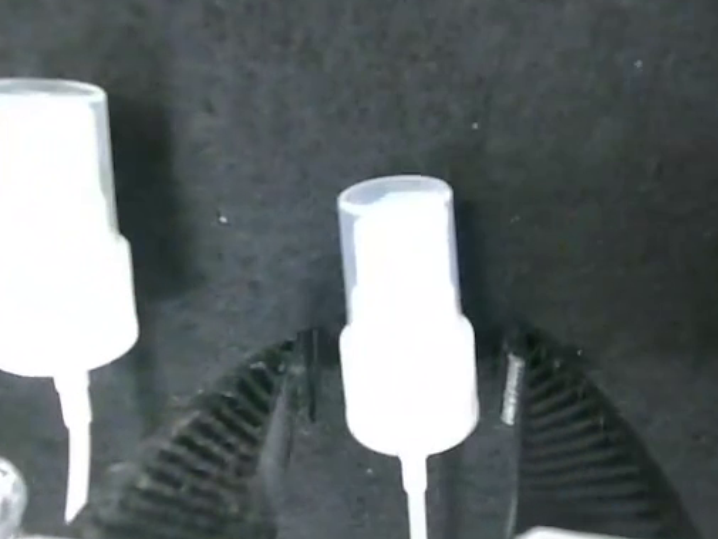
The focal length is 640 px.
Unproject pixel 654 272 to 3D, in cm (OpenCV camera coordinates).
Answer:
(4.9, 0.0, 10.6)

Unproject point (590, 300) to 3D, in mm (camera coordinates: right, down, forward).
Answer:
(39, 5, 109)

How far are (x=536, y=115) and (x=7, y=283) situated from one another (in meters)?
0.080

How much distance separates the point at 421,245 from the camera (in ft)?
0.291

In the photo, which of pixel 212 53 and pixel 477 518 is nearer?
pixel 212 53

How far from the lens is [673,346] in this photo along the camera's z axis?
11.2cm

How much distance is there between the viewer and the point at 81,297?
0.095 meters

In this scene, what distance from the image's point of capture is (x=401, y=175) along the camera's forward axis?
10.1 cm

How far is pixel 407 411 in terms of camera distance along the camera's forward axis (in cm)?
9.5

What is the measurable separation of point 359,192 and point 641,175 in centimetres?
4.4

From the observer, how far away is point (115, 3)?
3.63 inches

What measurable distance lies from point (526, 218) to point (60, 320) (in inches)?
2.86

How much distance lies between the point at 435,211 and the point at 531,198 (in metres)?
0.022

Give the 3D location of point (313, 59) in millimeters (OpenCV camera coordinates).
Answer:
(-7, -31, 94)

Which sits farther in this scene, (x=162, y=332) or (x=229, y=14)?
(x=162, y=332)

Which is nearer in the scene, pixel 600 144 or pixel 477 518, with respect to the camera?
pixel 600 144

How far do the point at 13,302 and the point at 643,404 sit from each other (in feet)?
0.349

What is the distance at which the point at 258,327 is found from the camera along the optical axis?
11.6cm

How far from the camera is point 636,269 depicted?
10.6 centimetres

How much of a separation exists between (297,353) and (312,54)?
0.049 meters

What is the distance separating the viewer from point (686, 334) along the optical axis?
11.1 cm
